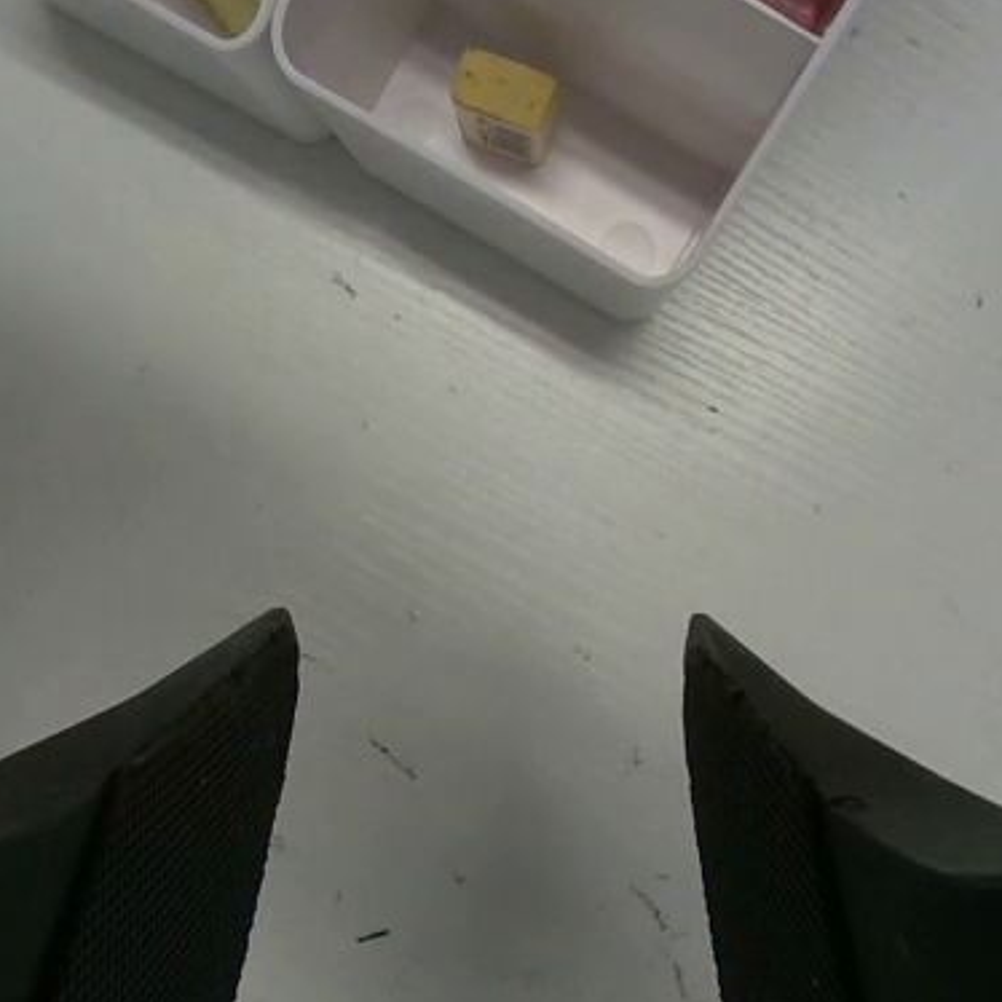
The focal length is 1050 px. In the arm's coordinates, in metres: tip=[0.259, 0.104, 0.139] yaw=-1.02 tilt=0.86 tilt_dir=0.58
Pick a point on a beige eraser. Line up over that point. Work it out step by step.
Beige eraser: pixel (505, 100)
Spot straight below the gripper: (524, 570)
Gap right in the image ≈ -0.003 m
Gap up in the image ≈ 0.108 m
Image right, in the arm's axes = (cos(yaw), sin(yaw)) = (cos(-1.02), sin(-1.02)) = (0.523, -0.852)
Image up, in the arm's axes = (-sin(yaw), cos(yaw)) = (0.852, 0.523)
Move = gap right × image right + gap up × image up = -0.003 × (0.523, -0.852) + 0.108 × (0.852, 0.523) = (0.090, 0.059) m
Goal = tip + move = (0.259, 0.104) + (0.090, 0.059) = (0.349, 0.163) m
Length of the move = √(0.090² + 0.059²) = 0.108 m
Lined up before moving (within 0.02 m)? 0.108 ≥ 0.02, so no
